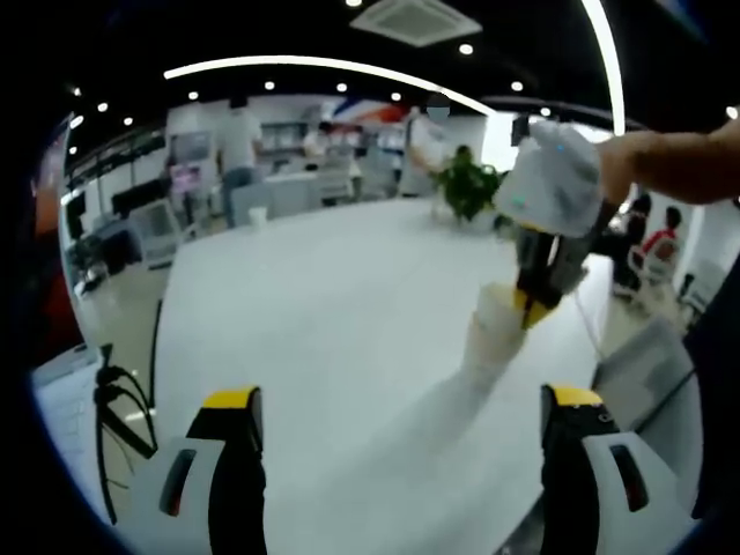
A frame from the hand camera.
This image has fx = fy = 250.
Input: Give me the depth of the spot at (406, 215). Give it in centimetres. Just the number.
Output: 110
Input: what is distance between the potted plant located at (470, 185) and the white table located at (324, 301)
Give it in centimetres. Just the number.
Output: 65
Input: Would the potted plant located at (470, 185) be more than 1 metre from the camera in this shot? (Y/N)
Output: N
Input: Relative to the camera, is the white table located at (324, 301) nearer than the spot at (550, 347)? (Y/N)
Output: N
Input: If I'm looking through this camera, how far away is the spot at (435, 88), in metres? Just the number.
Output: 3.56
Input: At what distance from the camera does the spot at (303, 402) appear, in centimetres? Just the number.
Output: 27
